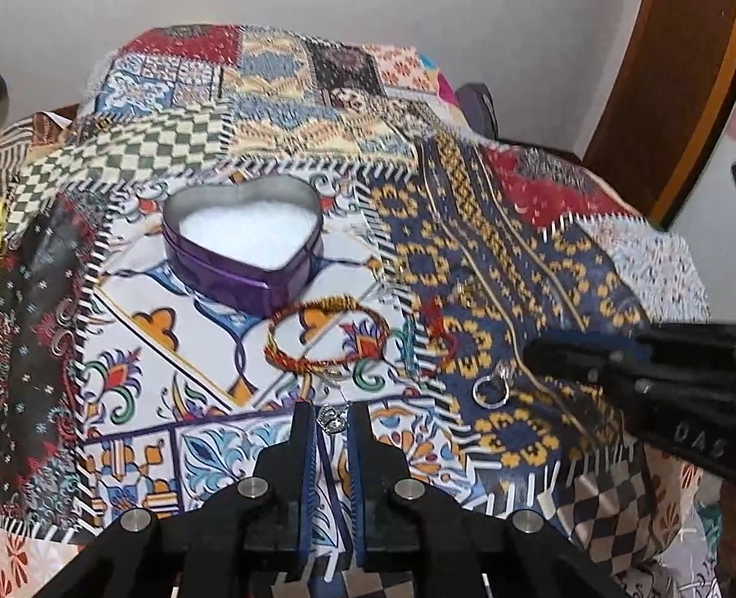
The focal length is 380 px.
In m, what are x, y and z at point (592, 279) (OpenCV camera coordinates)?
(0.171, -0.017, 0.254)

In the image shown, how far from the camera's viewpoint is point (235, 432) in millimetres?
152

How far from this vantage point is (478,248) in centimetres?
28.7

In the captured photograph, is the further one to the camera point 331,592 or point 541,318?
point 541,318

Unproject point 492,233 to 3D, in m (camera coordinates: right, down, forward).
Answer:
(0.107, -0.056, 0.312)

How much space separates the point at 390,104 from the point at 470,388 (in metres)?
0.620

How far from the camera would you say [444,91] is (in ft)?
2.563

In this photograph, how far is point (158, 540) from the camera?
57 mm

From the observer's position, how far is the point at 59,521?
0.392 ft

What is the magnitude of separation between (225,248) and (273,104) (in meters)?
0.242

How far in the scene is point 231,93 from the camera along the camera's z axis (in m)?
0.553

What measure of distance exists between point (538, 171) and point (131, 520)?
0.430 m

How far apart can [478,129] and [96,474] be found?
1.674 metres

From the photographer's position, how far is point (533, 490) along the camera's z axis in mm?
139

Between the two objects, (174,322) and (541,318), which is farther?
(541,318)

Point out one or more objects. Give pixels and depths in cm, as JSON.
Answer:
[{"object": "small silver sparkly trinket", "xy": [332, 418], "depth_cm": 16.9}, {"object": "small stone", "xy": [492, 391], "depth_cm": 19.6}, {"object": "multicoloured patchwork quilt", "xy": [456, 216], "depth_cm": 32.6}]

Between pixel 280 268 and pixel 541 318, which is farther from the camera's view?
pixel 541 318

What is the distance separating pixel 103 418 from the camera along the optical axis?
0.150 metres
